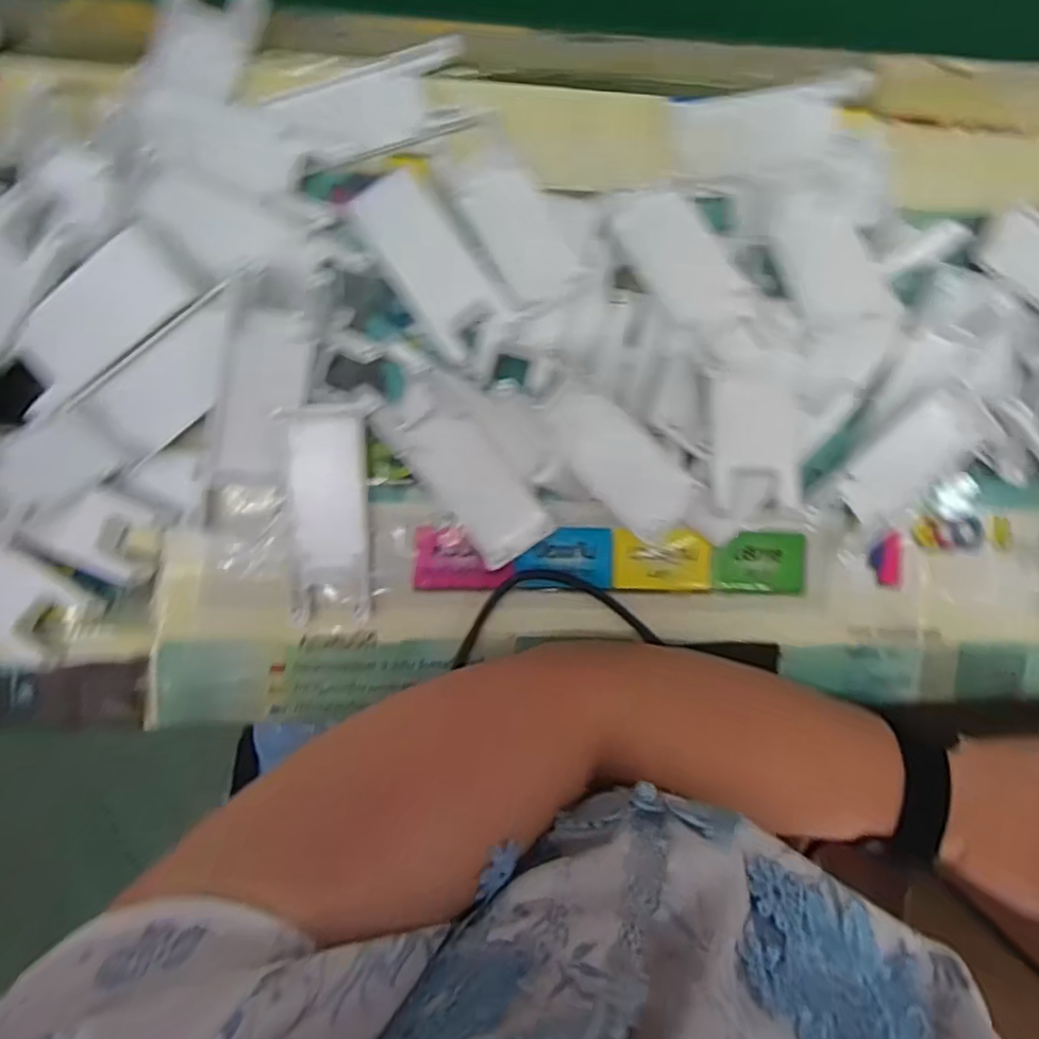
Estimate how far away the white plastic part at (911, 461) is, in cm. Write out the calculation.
Edge pixels: (850, 513), (979, 404)
True span: about 8.9 cm
Apparent span = sqrt((979 - 850)^2 + (513 - 404)^2) = 169 px
Focal length: about 650 px
Distance from the camera = focal length * true span / apparent span = 650 * 8.9 / 169 = 34.2 cm
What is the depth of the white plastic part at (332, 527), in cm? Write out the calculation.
Edge pixels: (322, 404), (330, 624)
True span: about 10.7 cm
Apparent span = sqrt((330 - 322)^2 + (624 - 404)^2) = 220 px
Distance from the camera = focal length * true span / apparent span = 650 * 10.7 / 220 = 31.6 cm
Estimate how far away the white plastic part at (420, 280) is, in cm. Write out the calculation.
Edge pixels: (372, 183), (494, 358)
True span: about 10.2 cm
Apparent span = sqrt((494 - 372)^2 + (358 - 183)^2) = 213 px
Distance from the camera = focal length * true span / apparent span = 650 * 10.2 / 213 = 31.1 cm
